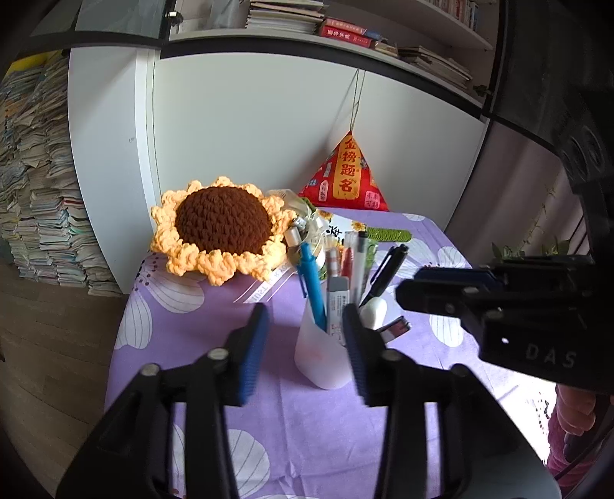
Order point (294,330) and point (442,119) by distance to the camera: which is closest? Point (294,330), it seems.
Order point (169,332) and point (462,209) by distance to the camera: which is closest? Point (169,332), it seems.
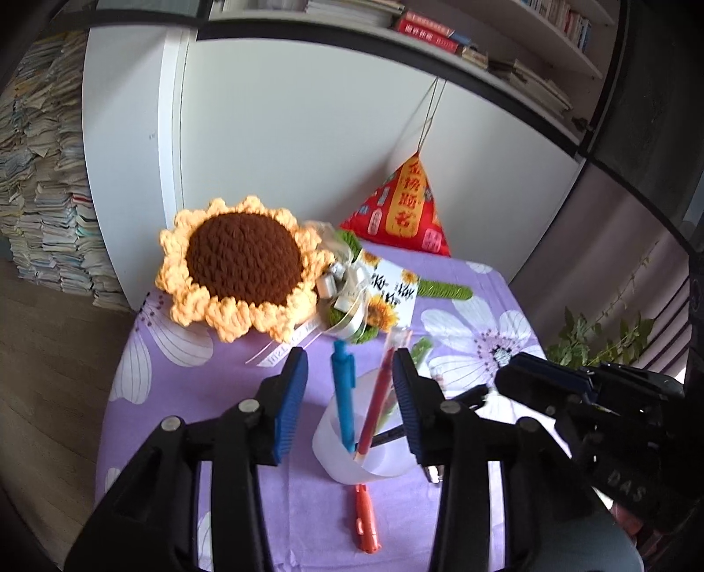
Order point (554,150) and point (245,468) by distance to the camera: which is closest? Point (245,468), it seems.
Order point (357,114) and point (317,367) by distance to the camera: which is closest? Point (317,367), it seems.
